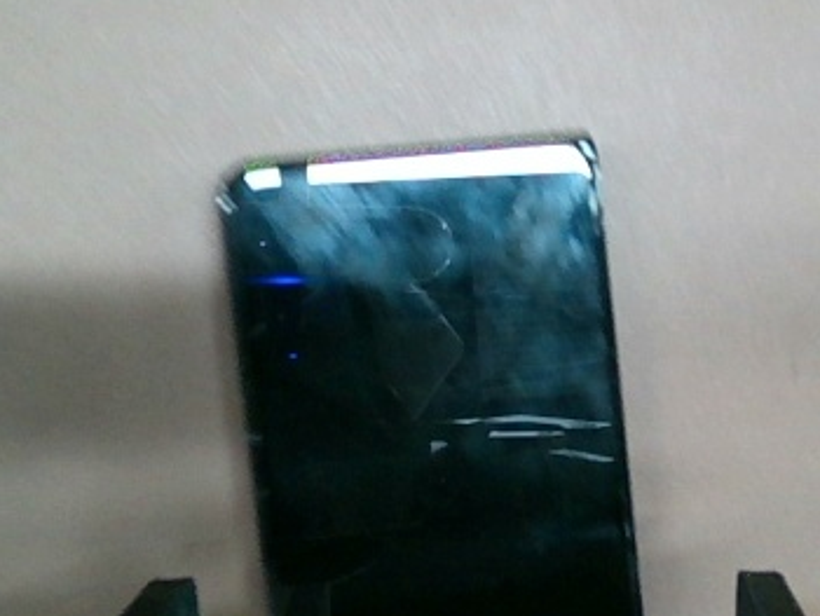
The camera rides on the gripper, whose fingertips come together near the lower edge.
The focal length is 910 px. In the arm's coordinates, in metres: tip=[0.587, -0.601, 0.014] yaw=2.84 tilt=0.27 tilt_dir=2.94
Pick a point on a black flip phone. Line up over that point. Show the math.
Black flip phone: pixel (425, 343)
Where the gripper would land: (454, 555)
Error right in the picture ≈ -0.004 m
Error up in the picture ≈ 0.044 m
Picture right, in the arm's axes = (cos(yaw), sin(yaw)) = (cos(2.84), sin(2.84)) = (-0.955, 0.297)
Picture up, in the arm's axes = (-sin(yaw), cos(yaw)) = (-0.297, -0.955)
Move = error right * picture right + error up * picture up = -0.004 * (-0.955, 0.297) + 0.044 * (-0.297, -0.955) = (-0.009, -0.043) m
Goal = tip + move = (0.587, -0.601) + (-0.009, -0.043) = (0.578, -0.644) m
Length of the move = sqrt((-0.009)^2 + (-0.043)^2) = 0.044 m
Lined up to begin with (within 0.02 m)? 0.044 >= 0.02, so no
